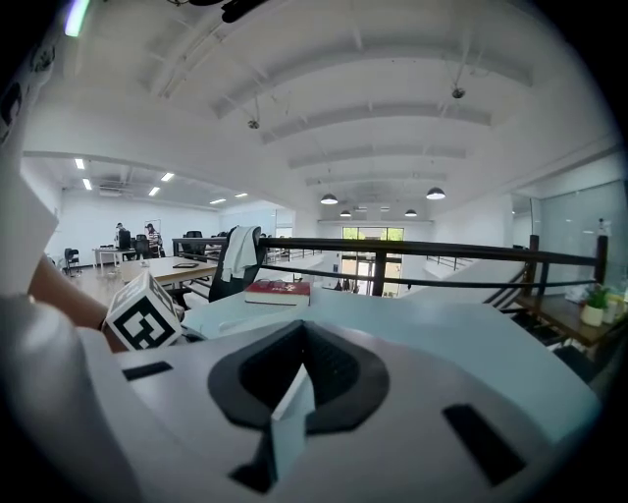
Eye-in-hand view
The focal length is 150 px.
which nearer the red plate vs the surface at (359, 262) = not in frame
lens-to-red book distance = 0.61m
